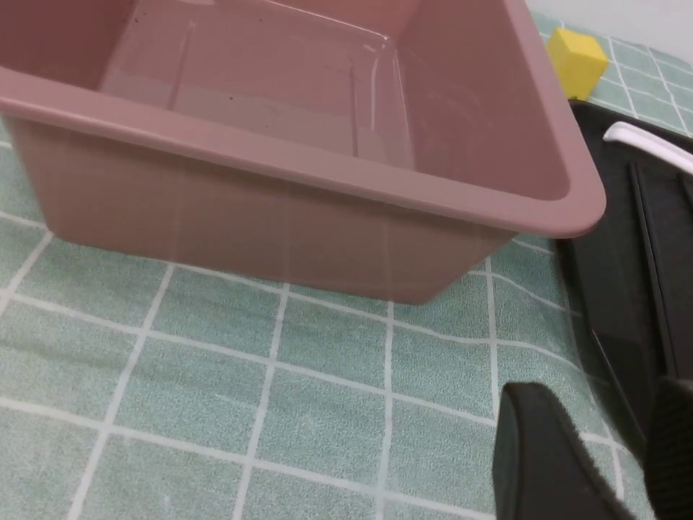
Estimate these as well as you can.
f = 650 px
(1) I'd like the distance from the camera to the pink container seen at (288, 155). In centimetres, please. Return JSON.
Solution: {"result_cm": 19.4}
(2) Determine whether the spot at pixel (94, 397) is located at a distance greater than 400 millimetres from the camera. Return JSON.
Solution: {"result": false}
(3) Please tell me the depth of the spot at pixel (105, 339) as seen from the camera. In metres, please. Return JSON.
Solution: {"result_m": 0.228}
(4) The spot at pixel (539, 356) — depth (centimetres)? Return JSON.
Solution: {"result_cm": 28.9}
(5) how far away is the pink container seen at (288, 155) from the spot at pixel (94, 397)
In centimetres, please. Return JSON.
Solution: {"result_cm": 10.1}
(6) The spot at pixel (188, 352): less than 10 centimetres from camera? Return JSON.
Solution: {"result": false}
